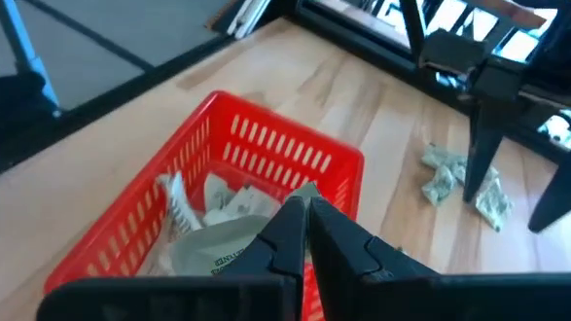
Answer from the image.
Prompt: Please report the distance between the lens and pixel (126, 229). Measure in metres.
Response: 0.152 m, roughly.

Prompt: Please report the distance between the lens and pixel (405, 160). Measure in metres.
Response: 0.321 m, roughly.

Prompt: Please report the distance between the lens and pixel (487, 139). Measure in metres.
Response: 0.203 m, roughly.

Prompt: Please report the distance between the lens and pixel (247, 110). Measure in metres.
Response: 0.216 m, roughly.

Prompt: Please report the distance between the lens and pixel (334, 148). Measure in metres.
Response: 0.218 m, roughly.

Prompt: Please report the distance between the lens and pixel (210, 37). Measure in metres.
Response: 0.367 m, roughly.

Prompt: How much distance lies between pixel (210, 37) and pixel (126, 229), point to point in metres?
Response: Estimated: 0.278 m.

